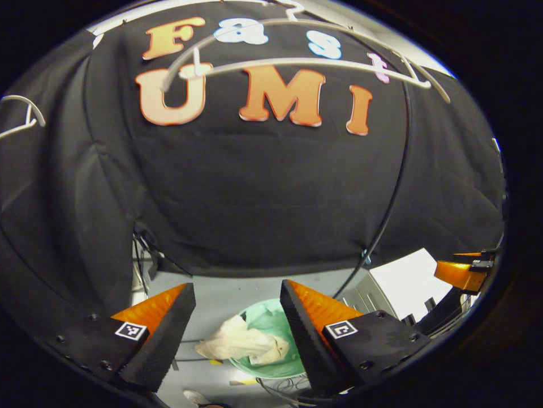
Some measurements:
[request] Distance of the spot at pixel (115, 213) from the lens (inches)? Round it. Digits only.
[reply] 24
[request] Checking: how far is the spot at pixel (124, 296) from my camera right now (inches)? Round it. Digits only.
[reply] 23
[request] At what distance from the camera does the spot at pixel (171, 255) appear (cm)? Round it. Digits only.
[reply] 82
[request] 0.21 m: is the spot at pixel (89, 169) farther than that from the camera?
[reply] yes
